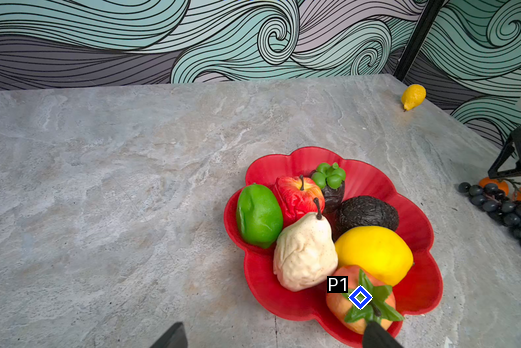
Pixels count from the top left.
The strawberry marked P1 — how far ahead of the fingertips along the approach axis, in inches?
2.8
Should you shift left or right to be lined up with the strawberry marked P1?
right
